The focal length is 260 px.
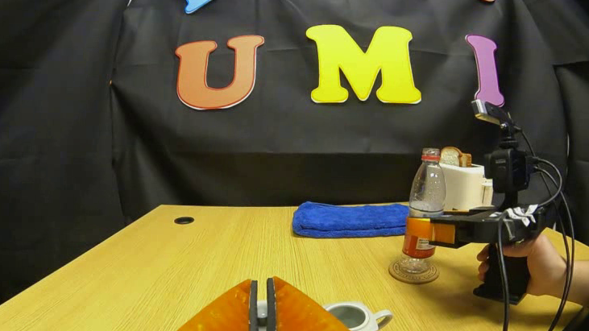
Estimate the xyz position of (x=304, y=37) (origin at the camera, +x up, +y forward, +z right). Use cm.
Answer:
(46.2, 71.8, 4.4)

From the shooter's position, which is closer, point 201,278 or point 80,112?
point 201,278

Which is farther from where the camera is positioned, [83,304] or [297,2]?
[297,2]

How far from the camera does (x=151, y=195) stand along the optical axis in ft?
2.565

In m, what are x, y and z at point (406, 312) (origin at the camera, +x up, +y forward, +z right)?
(-0.207, 0.251, 0.149)

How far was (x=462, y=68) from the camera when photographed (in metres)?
0.645

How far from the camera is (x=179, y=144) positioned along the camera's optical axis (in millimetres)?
747

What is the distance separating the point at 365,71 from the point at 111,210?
97.0 cm

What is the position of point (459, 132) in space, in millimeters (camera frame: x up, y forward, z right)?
(120, 677, 523)

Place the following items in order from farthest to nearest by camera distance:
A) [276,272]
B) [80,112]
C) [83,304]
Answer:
[80,112], [276,272], [83,304]

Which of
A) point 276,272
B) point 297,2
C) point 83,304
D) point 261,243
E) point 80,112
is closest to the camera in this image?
point 83,304

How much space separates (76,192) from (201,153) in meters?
0.444

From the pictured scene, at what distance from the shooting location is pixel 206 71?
2.465ft

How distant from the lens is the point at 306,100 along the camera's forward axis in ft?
2.380

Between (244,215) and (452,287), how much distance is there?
0.523m

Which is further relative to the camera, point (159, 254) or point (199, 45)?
point (199, 45)

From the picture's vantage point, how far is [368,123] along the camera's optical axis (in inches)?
27.88

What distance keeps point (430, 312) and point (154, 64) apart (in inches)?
40.90

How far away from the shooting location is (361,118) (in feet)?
2.329

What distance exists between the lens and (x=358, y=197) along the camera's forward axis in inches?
29.19

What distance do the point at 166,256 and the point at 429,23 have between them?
1.048 m

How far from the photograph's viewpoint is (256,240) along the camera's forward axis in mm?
495

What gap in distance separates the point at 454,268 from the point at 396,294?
13.9cm
